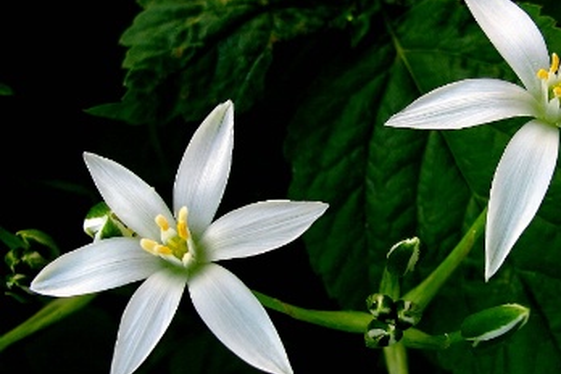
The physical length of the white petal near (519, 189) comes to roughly 0.8 inches.
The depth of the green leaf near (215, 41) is 7.6 inches.
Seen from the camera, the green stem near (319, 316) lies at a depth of 6.9 inches.
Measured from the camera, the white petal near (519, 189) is 6.5 inches away.
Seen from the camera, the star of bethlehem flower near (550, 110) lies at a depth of 6.9 inches.
